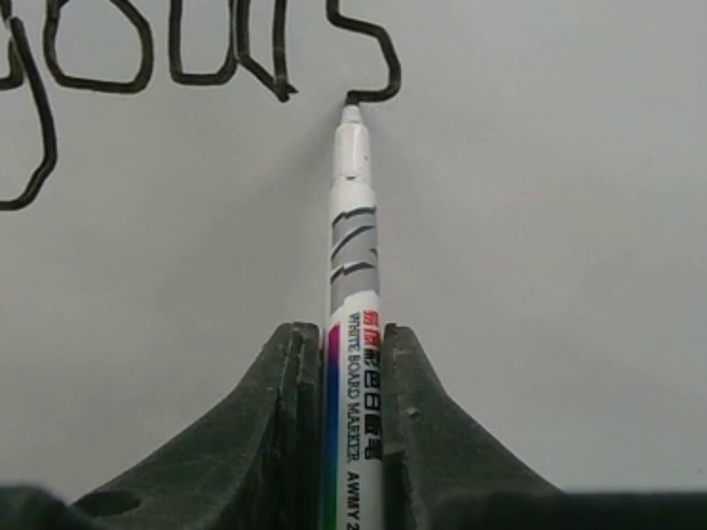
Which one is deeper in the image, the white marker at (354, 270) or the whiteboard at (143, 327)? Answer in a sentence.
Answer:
The farther one is the whiteboard.
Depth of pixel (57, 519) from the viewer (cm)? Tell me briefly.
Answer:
3.8 cm, roughly.
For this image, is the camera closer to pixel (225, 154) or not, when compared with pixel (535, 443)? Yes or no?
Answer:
Yes
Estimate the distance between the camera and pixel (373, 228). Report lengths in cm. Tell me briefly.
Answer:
15.8 cm or so.
